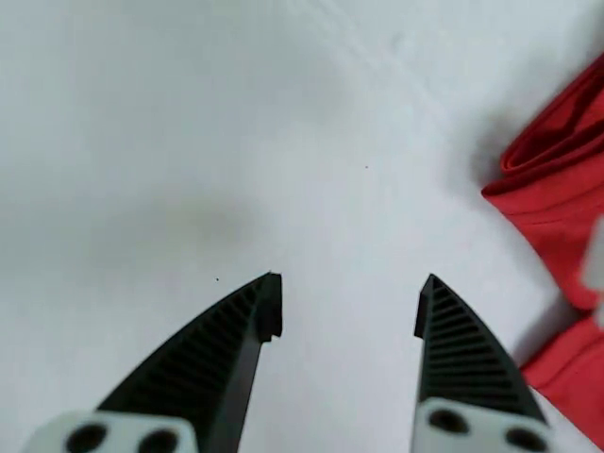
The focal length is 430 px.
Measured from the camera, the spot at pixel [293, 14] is 17.7 cm away.
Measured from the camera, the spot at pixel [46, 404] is 20.8 cm away.
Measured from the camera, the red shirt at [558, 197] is 17.6 cm away.
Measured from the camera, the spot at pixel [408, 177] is 18.3 cm away.
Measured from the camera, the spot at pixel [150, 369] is 9.0 cm away.
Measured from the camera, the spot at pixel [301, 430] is 20.1 cm away.
